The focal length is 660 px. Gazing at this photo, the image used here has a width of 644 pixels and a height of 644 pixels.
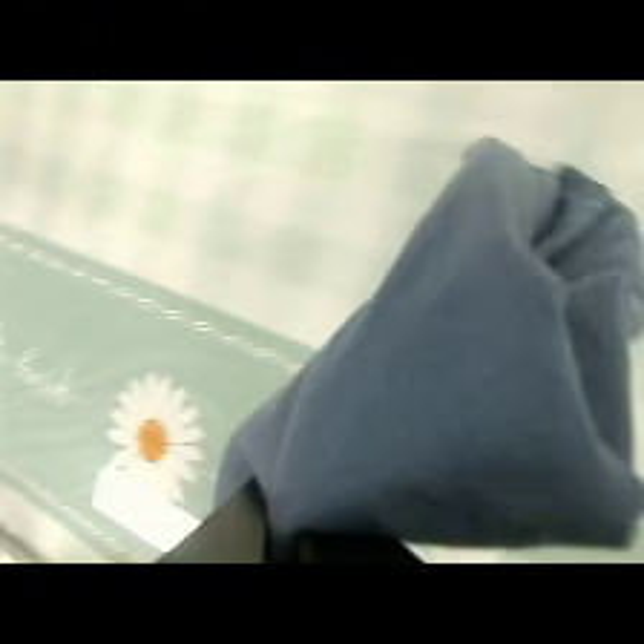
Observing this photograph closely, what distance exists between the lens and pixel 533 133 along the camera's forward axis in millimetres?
389

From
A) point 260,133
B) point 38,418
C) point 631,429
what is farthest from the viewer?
point 38,418

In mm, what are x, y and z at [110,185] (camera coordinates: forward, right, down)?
(615, -158, -161)

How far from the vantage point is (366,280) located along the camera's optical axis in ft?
1.53

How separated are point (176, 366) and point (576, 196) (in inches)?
13.67

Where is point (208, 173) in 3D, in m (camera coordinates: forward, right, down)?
(0.542, -0.059, -0.151)

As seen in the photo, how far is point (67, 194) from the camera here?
65.5 cm

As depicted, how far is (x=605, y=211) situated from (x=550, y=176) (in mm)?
37

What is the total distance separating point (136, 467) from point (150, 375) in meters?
0.09

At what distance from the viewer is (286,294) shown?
507 mm

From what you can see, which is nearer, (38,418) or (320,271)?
(320,271)

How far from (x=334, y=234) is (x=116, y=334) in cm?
25.8

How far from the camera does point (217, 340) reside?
1.814 ft

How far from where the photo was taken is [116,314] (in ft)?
2.06

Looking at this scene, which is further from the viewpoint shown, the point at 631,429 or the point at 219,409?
the point at 219,409

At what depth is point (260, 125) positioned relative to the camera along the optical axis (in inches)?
19.93

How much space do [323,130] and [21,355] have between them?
0.43m

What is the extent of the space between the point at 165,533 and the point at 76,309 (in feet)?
0.79

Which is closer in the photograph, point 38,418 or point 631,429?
point 631,429

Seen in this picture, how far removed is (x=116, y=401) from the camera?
0.64 metres

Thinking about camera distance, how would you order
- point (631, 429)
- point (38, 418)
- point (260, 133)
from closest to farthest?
point (631, 429)
point (260, 133)
point (38, 418)

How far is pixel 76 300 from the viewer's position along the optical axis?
2.174ft

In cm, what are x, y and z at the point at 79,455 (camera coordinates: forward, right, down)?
(68.0, -20.7, 10.1)
